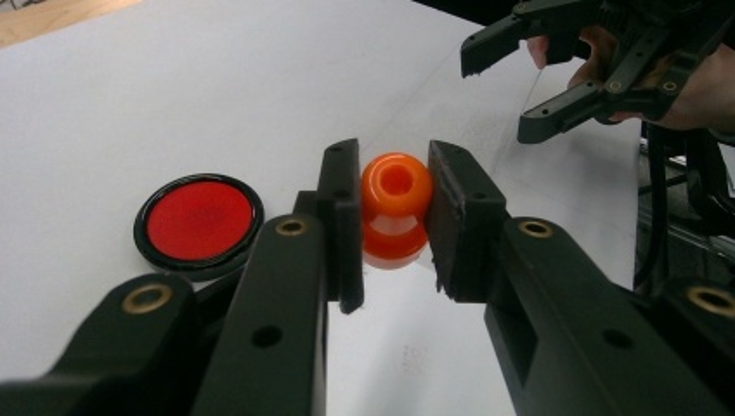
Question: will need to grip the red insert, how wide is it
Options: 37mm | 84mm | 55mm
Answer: 55mm

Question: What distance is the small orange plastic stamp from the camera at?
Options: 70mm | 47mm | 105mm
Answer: 105mm

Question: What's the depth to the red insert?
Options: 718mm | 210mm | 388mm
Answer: 210mm

